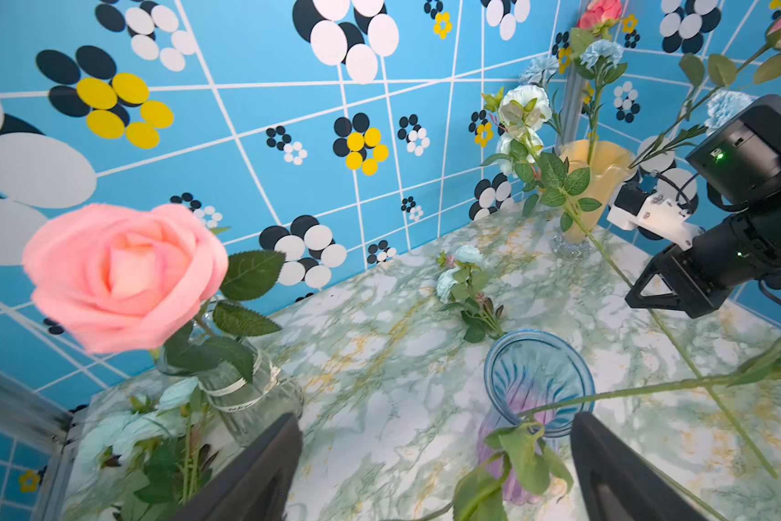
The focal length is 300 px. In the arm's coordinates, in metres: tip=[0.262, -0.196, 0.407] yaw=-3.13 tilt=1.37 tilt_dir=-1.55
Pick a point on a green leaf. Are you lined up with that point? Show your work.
Green leaf: pixel (253, 267)
Where the gripper would land if lowered straight down: below the picture
Error right in the picture ≈ -0.118 m
Error up in the picture ≈ 0.110 m
Picture right, in the arm's axes = (cos(yaw), sin(yaw)) = (cos(-3.13), sin(-3.13)) = (-1.000, -0.012)
Picture up, in the arm's axes = (-sin(yaw), cos(yaw)) = (0.012, -1.000)
Move = error right * picture right + error up * picture up = -0.118 * (-1.000, -0.012) + 0.110 * (0.012, -1.000) = (0.119, -0.109) m
Target = tip + move = (0.262, -0.196) + (0.119, -0.109) = (0.381, -0.305) m
Distance to move = sqrt(0.119^2 + (-0.109)^2) = 0.161 m
Lined up (within 0.02 m)? 0.161 >= 0.02, so no
